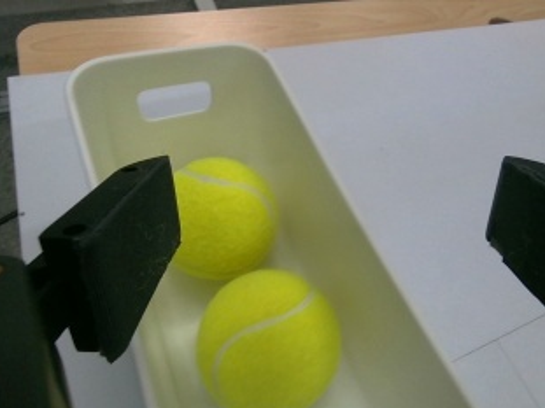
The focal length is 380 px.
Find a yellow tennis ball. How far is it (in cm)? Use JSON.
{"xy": [270, 337], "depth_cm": 16.1}
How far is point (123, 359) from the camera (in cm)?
20.2
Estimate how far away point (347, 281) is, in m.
0.177
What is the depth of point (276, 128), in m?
0.209
